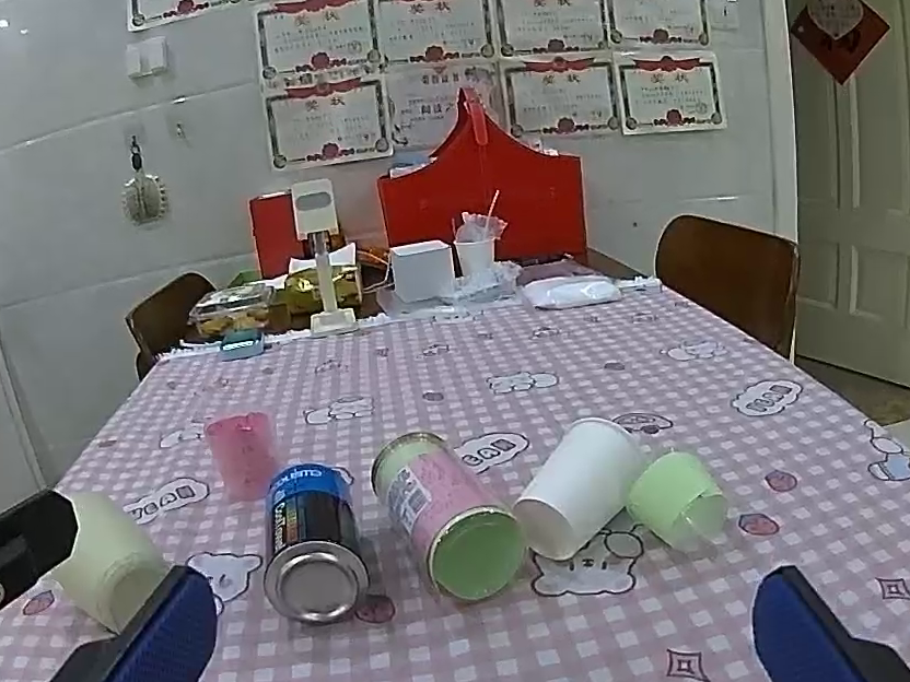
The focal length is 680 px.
A puck slides from the pink cup at 238,438 horizontally toward the right border of the image. Will it go over the image's central vertical line?
1: no
2: yes
2
Which way does the white paper cup at 584,483 slide in the picture if it's pulled toward the pink cup at 238,438, left or right?
1: left
2: right
1
If you widened the canvas to add room next to the white paper cup at 584,483 on the side away from the blue-black can at 317,577, which edge would you extend, left or right?
1: left
2: right
2
